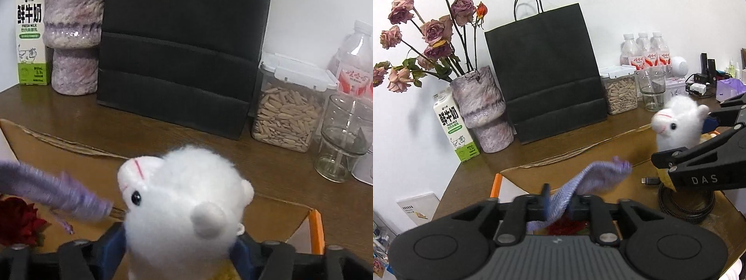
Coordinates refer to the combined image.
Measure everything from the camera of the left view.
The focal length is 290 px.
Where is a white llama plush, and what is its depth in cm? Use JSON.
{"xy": [181, 202], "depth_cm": 10.9}
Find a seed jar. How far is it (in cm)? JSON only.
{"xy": [288, 113], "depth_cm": 40.7}
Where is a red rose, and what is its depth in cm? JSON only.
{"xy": [12, 224], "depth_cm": 21.9}
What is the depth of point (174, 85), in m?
0.438
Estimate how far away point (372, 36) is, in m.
0.376
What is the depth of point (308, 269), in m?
0.087
